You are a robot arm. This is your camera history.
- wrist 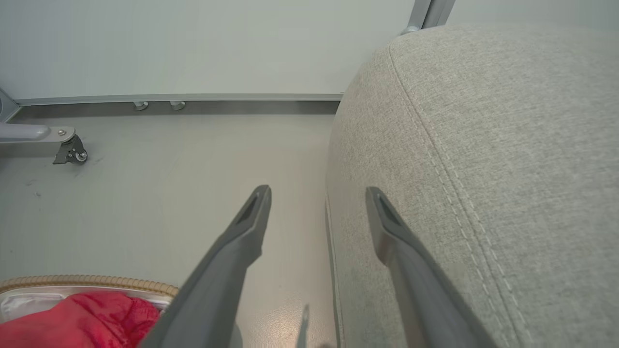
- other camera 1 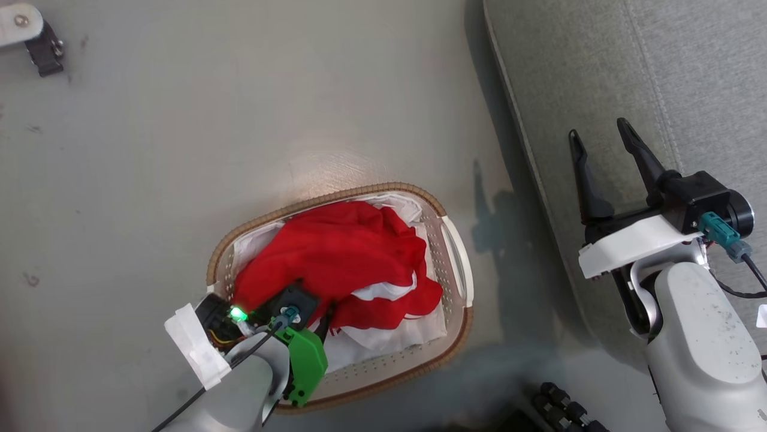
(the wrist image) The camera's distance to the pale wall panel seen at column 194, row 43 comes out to 46.9 centimeters.
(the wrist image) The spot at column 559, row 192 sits 10.6 centimeters from the camera.
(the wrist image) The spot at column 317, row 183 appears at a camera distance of 51.1 centimeters.
